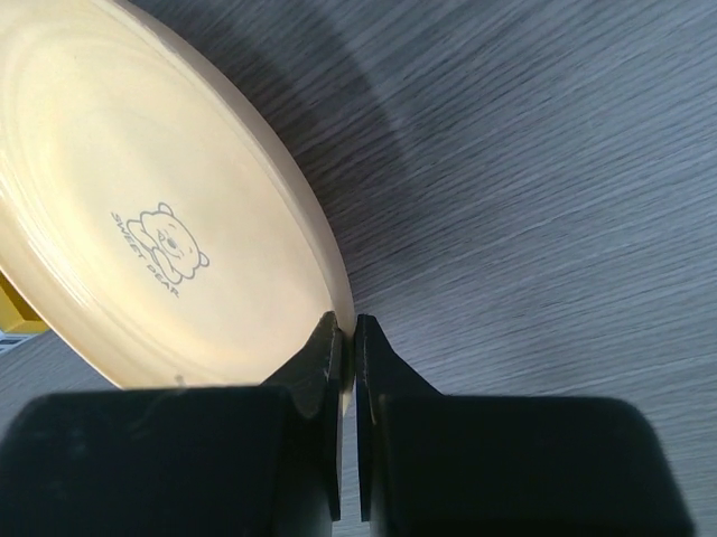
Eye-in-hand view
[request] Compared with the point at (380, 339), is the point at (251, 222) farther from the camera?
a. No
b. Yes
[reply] b. Yes
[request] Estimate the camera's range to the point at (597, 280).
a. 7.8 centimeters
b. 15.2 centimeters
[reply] b. 15.2 centimeters
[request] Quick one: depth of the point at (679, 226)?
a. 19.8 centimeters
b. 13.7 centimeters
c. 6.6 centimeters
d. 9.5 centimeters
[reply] b. 13.7 centimeters
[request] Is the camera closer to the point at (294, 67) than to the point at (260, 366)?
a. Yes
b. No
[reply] a. Yes
